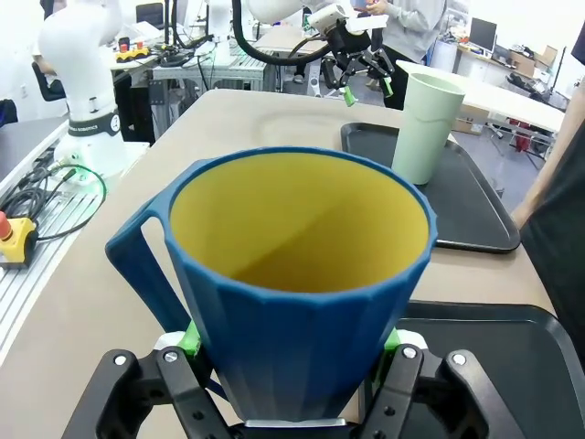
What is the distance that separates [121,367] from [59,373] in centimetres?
22.4

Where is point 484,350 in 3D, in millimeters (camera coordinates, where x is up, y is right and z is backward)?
(-124, 190, -274)

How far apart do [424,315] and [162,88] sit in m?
1.792

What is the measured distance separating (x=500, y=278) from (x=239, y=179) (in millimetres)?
381

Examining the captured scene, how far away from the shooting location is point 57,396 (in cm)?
20.3

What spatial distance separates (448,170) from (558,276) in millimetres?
279

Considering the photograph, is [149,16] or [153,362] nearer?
[153,362]

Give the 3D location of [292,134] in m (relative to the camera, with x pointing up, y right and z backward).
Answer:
(0.170, -0.002, -0.603)

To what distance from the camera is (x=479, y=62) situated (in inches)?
133.48

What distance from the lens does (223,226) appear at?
0.118m

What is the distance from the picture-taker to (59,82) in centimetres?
190.7

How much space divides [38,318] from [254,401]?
29.7cm

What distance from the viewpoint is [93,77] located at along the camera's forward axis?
0.534 m

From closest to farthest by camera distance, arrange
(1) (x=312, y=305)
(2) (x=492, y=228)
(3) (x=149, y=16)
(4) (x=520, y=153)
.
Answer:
(1) (x=312, y=305) → (2) (x=492, y=228) → (4) (x=520, y=153) → (3) (x=149, y=16)

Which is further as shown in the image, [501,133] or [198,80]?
[501,133]

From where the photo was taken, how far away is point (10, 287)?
1.405ft

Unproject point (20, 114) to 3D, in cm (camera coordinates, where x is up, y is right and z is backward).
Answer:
(107.0, -262.6, -226.1)

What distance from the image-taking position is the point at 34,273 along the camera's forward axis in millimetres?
464

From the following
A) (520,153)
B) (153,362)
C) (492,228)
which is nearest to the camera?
(153,362)

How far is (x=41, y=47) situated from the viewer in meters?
0.414

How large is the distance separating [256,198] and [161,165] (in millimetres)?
421

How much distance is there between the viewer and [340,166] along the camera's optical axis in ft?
0.384
